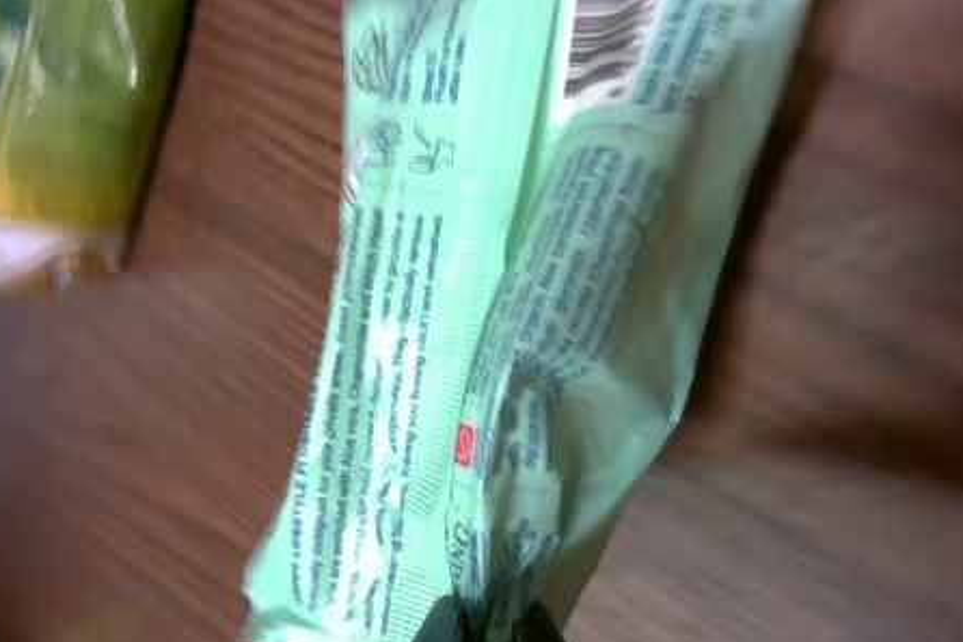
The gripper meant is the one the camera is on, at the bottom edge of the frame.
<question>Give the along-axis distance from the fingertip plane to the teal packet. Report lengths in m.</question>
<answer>0.030 m.</answer>
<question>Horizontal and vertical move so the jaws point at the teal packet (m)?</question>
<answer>0.010 m right and 0.064 m up, roughly.</answer>
